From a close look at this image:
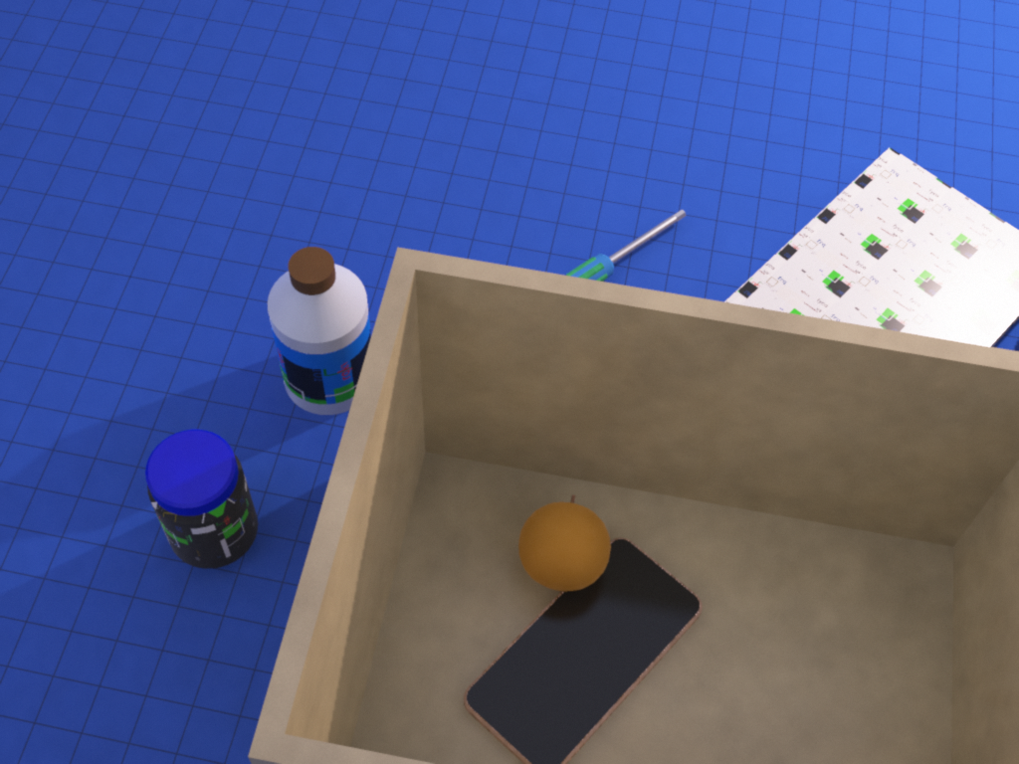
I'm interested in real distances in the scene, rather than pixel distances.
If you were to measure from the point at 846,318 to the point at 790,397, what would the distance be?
0.743ft

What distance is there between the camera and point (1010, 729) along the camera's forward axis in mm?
736

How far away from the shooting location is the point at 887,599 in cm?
88.9

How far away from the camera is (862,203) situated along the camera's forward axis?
1054 mm

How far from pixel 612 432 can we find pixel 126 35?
595 mm

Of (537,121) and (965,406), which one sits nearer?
(965,406)

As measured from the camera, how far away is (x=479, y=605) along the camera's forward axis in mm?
878

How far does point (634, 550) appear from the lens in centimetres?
89.3

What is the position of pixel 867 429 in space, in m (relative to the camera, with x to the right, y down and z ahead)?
(0.219, 0.029, 0.806)

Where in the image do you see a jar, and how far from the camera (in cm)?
[201,498], 81.2 cm

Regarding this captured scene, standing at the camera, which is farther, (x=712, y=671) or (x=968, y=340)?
(x=968, y=340)

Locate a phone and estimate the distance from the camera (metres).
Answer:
(582, 658), 0.852 metres

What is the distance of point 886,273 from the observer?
1.018 m

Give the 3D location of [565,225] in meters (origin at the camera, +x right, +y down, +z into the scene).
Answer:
(0.045, -0.125, 1.053)

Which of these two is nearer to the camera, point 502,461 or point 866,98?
point 502,461

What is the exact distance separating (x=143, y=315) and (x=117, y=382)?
0.060 meters

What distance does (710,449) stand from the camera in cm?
86.1

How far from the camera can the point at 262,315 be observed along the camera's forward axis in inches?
39.34

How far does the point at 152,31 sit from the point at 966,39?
720 mm
